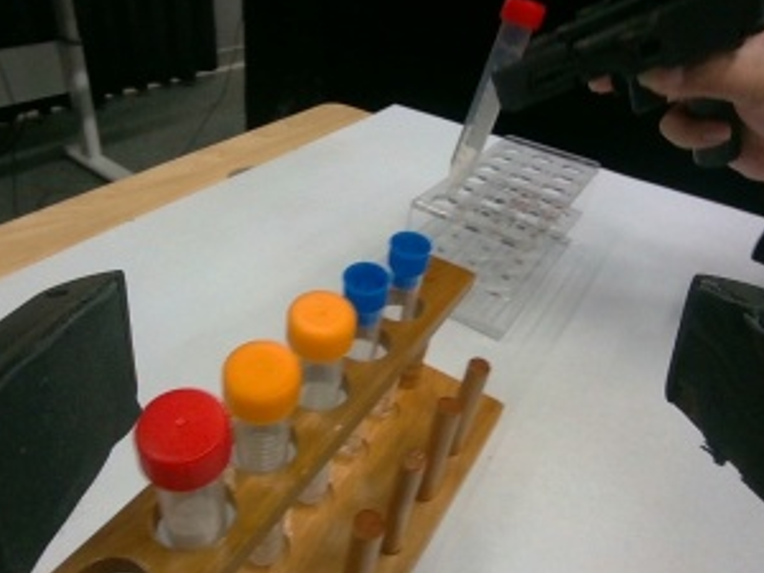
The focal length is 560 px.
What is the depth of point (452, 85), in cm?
113.7
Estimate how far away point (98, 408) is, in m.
0.081
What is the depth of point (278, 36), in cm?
145.2
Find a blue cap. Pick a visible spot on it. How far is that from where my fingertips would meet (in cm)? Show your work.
Where the fingertips would meet: pixel (396, 310), depth ~ 11.4 cm
Blue cap: pixel (365, 278), depth ~ 19.3 cm
Forward = object depth - fingertip depth = 19.3 - 11.4 = 7.9 cm
Right of the fingertips ~ -0.4 cm
Down from the fingertips ~ -0.6 cm
Distance = sqrt(forward**2 + right**2 + down**2) = sqrt(7.9**2 + (-0.4)**2 + (-0.6)**2) = 7.9 cm
